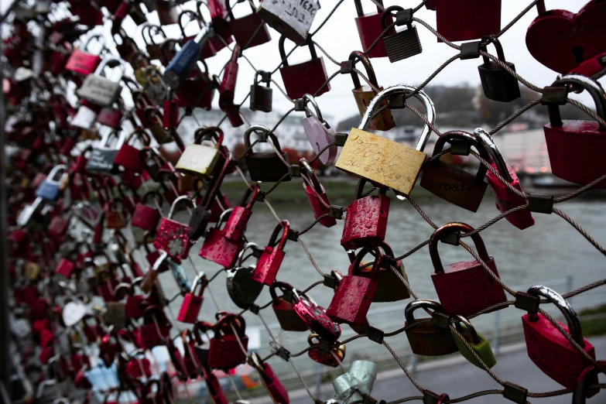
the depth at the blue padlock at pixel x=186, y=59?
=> 75.7cm
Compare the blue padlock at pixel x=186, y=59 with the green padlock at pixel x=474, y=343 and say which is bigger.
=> the blue padlock
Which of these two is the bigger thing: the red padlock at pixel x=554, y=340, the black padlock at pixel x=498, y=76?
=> the red padlock
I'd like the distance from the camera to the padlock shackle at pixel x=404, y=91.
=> 53.8cm
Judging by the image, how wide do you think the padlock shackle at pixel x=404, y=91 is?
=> 4.7cm
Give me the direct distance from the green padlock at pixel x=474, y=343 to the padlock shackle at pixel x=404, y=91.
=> 19.2cm
